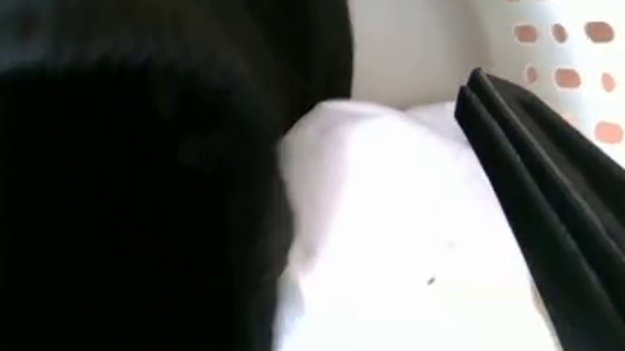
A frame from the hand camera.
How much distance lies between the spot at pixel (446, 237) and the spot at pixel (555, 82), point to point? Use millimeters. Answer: About 204 mm
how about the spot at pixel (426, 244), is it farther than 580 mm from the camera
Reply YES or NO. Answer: NO
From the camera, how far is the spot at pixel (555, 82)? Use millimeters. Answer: About 430 mm
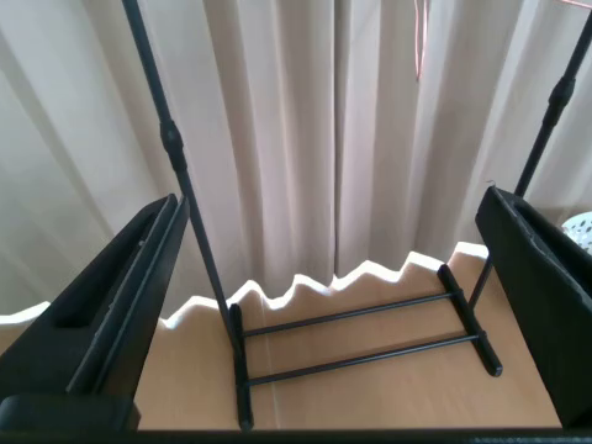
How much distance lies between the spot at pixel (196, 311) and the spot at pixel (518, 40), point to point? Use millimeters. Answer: About 1238 mm
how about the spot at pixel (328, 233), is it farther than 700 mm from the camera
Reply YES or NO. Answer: YES
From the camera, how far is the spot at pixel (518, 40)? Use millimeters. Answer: About 929 mm
